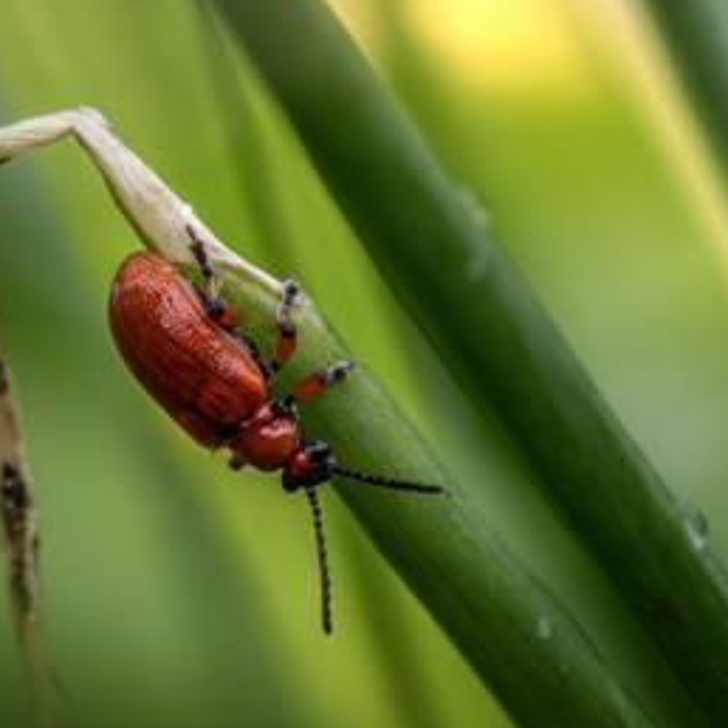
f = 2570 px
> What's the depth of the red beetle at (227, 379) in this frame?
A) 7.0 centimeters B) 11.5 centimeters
A)
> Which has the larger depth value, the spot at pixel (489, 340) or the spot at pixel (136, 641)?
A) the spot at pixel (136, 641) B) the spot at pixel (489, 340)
A)
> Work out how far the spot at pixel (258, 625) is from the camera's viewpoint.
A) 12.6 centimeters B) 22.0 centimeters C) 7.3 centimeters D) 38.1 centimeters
C)
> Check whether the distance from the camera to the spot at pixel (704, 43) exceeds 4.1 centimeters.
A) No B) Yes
B)
